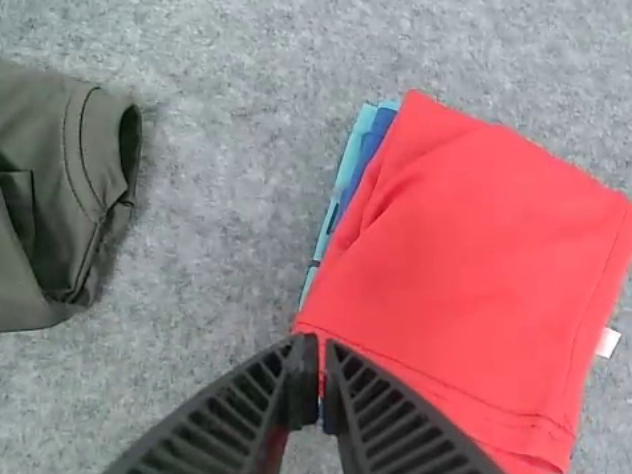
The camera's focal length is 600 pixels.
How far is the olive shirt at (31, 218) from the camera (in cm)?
30.0
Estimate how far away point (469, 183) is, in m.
0.302
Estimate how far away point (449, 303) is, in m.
0.294
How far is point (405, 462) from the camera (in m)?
0.093
